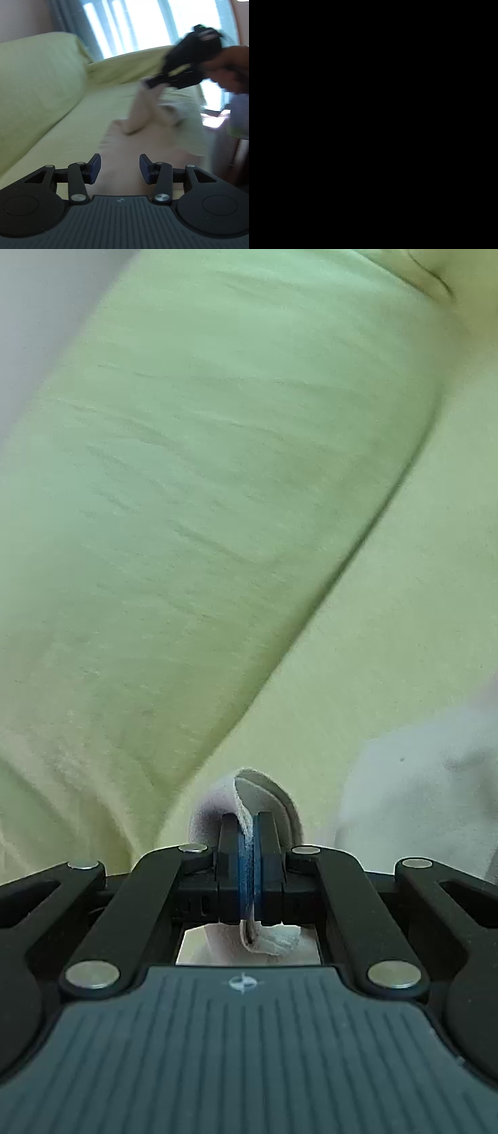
Between pixel (173, 22) and pixel (42, 117), the lens is nearest to pixel (42, 117).
From the viewpoint of this photo, pixel (162, 50) is sixty-four centimetres away.
For pixel (94, 205) versus pixel (39, 18), the deeper object is pixel (39, 18).
